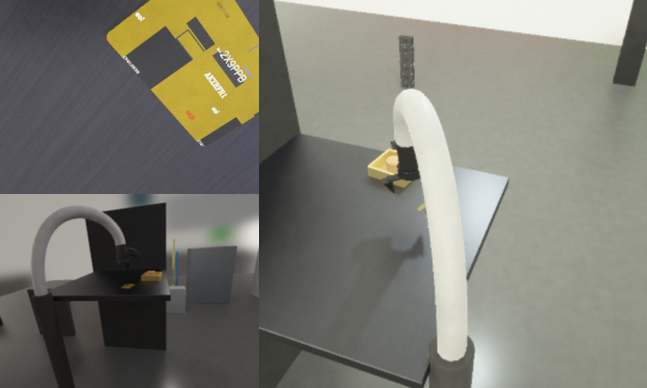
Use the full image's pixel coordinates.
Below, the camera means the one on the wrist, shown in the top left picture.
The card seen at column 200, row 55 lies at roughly 177 millimetres from the camera.
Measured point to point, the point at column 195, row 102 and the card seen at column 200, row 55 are 26 millimetres apart.
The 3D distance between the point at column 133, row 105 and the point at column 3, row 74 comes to 64 millimetres.
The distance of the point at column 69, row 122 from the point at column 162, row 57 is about 57 millimetres.
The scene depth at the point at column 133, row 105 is 188 millimetres.
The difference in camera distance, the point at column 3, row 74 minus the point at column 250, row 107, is -27 millimetres.
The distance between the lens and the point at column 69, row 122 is 188 millimetres.
